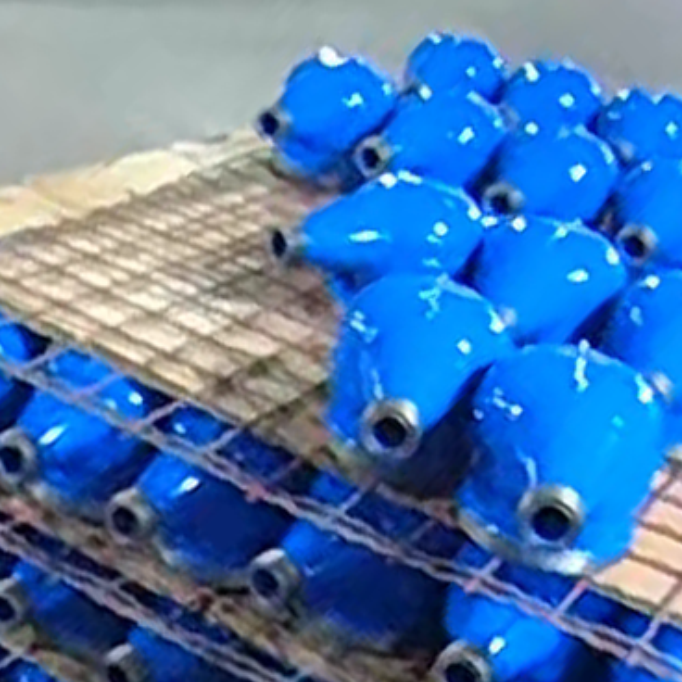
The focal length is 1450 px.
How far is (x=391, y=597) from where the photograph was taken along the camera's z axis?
2.453 feet

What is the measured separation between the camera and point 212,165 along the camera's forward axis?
3.672ft

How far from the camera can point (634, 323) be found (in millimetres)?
802

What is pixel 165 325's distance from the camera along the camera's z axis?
84.2 centimetres

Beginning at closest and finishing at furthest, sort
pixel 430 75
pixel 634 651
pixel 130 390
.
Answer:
pixel 634 651
pixel 130 390
pixel 430 75

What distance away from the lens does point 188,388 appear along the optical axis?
76.7cm

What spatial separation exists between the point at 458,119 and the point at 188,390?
41.1 cm

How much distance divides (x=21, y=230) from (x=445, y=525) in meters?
0.361

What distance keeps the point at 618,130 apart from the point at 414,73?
7.09 inches

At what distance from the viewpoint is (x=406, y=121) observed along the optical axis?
1060 mm

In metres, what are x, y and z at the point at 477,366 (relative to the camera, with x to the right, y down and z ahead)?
(0.066, 0.012, 0.699)

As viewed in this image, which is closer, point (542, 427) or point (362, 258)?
point (542, 427)

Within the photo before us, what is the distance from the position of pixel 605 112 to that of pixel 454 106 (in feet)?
0.695

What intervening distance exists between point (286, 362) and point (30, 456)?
0.162 m

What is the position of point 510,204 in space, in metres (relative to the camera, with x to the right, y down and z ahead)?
(0.119, -0.095, 1.017)

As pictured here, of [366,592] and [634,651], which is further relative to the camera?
[366,592]

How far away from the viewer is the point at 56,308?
820 millimetres

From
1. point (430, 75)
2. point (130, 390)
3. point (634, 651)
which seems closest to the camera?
point (634, 651)

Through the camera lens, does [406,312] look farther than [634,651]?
Yes

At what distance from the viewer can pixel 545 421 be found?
0.645 m

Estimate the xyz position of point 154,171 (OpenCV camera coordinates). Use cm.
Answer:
(-14.2, -12.9, 110.4)

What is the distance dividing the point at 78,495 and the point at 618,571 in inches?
11.91

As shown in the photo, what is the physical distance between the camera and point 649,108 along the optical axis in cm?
121.8
